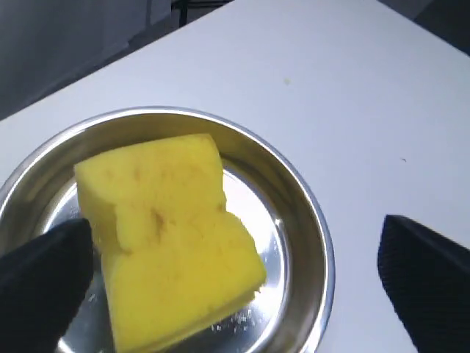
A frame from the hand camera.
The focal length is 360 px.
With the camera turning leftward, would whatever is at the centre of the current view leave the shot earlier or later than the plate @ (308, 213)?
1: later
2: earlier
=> 1
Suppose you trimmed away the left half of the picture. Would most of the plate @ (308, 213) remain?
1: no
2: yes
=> 2
